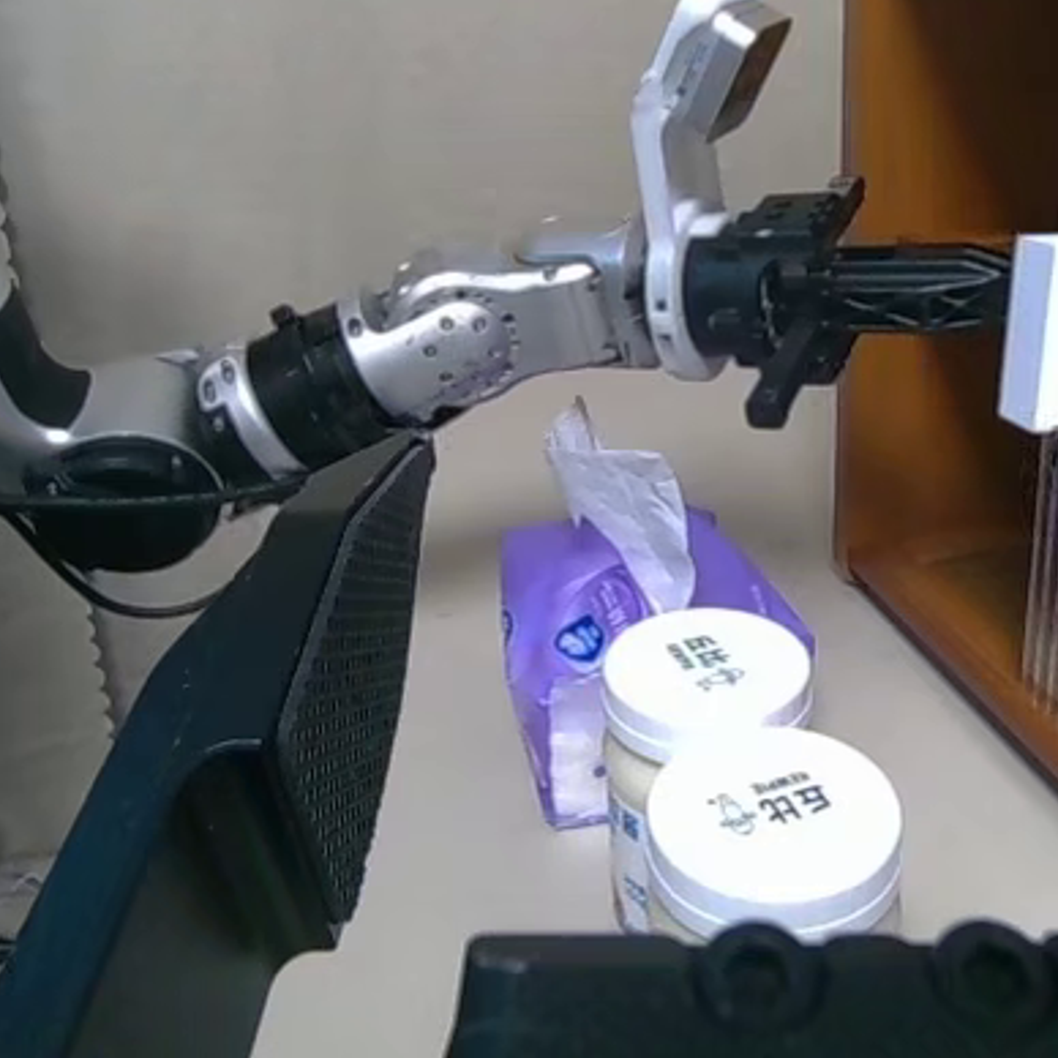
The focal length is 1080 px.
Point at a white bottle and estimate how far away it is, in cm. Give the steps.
Location: (770, 822)
Edge pixels: (650, 834), (901, 834)
Span in pixels = 901 - 650 = 251 px
Physical span ~ 5.1 cm
Depth = focal length * physical span / span in pixels = 1080 * 5.1 / 251 = 21.9 cm
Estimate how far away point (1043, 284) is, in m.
0.277
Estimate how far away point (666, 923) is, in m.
0.222
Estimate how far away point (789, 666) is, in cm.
27.5
